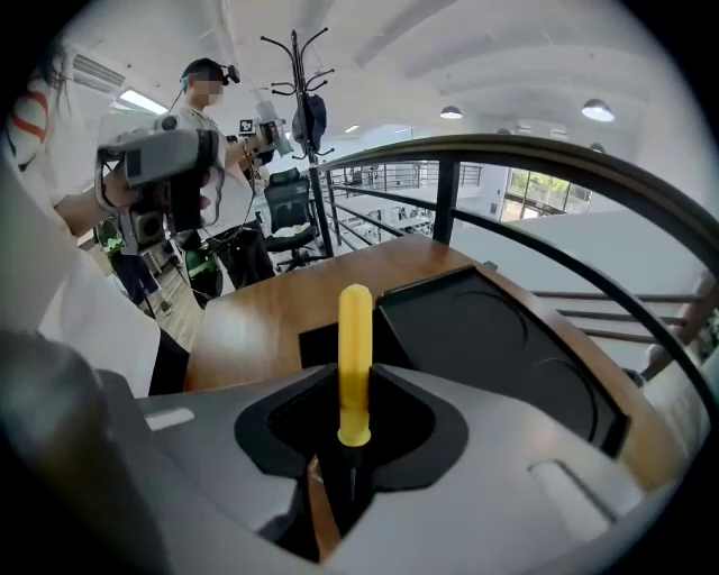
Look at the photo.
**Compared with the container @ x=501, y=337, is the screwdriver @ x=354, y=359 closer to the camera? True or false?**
True

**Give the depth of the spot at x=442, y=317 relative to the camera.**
16.2 centimetres

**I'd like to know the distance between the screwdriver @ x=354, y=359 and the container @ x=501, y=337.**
14.2 centimetres

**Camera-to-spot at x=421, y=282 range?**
20.2 centimetres

